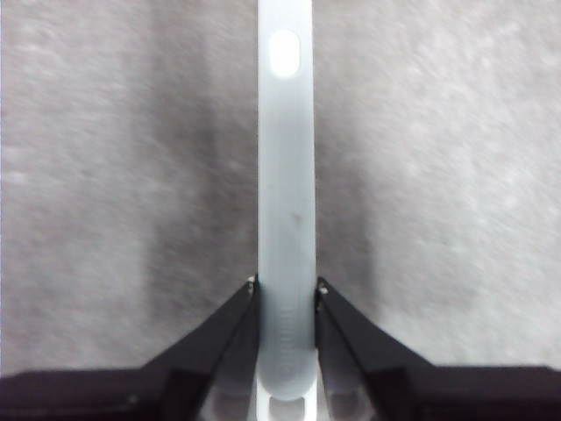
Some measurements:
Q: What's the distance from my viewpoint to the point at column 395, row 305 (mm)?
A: around 170 mm
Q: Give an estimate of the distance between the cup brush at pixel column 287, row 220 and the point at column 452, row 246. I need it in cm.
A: around 9.9 cm
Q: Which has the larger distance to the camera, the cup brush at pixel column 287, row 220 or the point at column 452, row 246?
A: the point at column 452, row 246
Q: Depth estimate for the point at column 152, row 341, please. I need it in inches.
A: around 5.9 in
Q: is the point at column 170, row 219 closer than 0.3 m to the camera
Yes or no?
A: yes
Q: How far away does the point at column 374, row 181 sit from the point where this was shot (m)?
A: around 0.182 m
